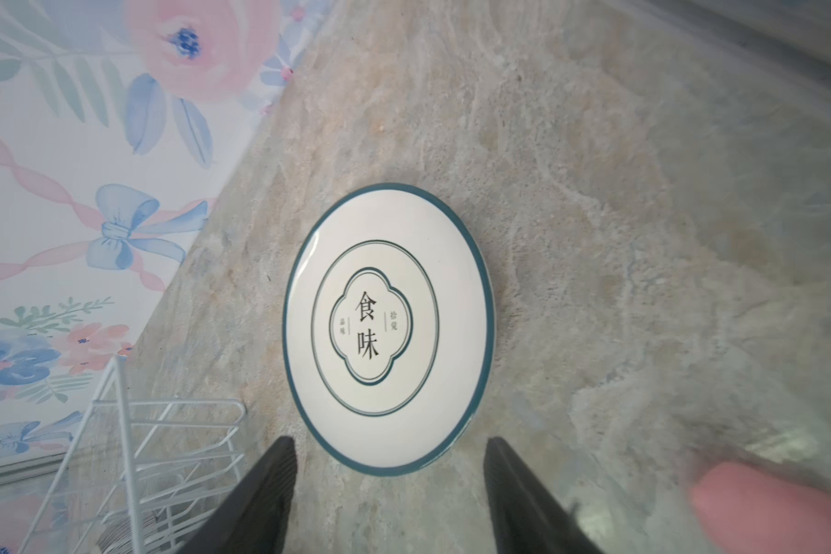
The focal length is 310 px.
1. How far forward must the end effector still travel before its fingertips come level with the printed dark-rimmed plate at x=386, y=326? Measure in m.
0.123 m
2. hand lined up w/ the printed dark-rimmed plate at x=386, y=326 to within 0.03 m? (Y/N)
N
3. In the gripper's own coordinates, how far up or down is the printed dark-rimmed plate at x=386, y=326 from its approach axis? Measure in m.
0.043 m down
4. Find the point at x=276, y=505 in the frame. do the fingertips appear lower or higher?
higher
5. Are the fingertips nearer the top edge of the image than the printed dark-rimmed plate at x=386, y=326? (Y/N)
N
